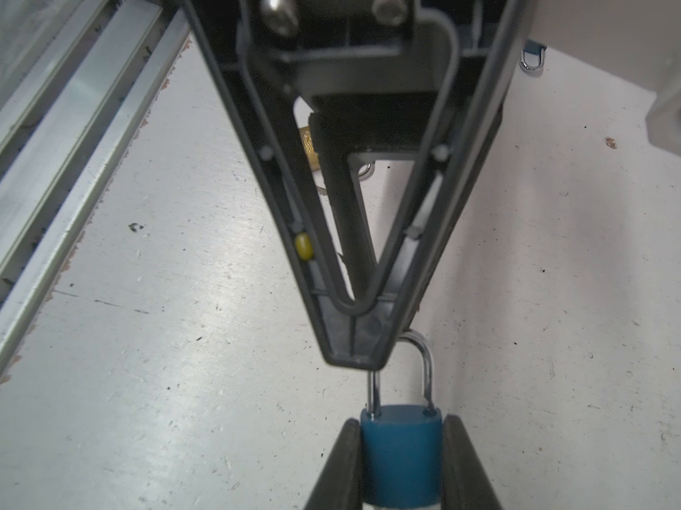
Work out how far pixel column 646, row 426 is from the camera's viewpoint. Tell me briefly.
Close to 15.9 centimetres.
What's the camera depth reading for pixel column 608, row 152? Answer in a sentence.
That's 22.6 centimetres.
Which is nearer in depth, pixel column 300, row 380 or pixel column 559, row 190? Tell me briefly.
Pixel column 300, row 380, it seems.
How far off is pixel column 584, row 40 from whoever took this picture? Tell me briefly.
Roughly 7.5 centimetres from the viewpoint.
